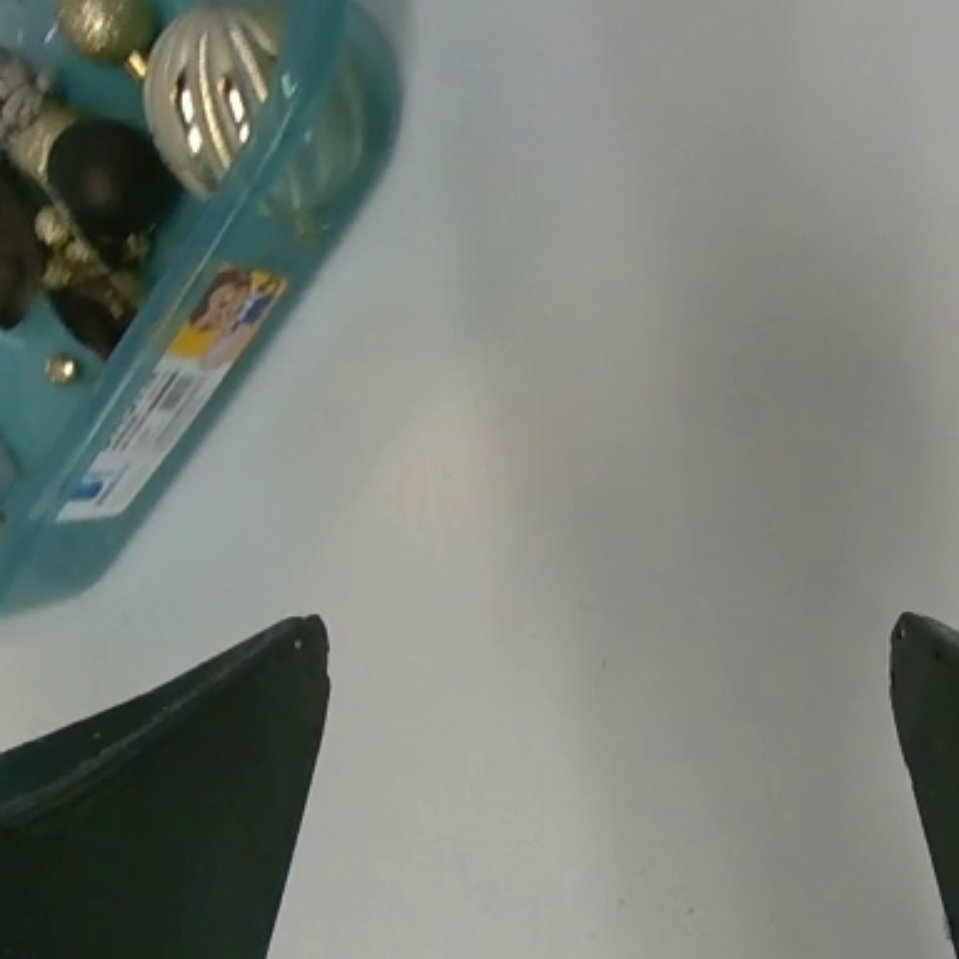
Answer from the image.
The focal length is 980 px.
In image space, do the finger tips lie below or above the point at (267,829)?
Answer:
Above.
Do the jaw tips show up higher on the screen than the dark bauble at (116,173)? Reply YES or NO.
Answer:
NO.
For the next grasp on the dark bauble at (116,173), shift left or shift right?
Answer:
Left.
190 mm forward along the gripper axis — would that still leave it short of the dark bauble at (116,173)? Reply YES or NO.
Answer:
YES.
